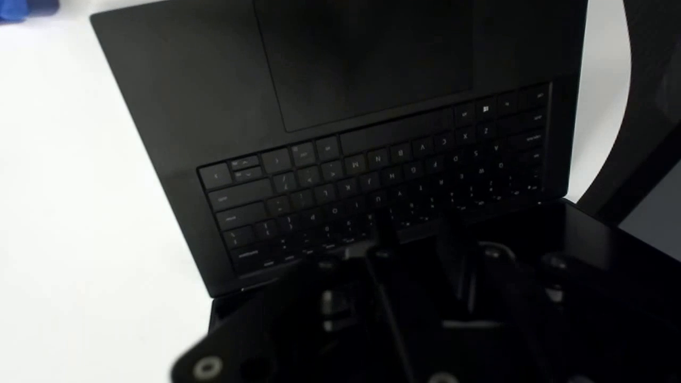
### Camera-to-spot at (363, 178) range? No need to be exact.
0.32 m

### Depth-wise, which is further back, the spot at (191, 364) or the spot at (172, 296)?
the spot at (172, 296)

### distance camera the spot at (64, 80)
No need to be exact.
0.25 m

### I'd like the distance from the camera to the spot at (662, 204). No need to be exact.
1.31 m

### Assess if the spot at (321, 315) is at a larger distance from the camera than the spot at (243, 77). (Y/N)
N

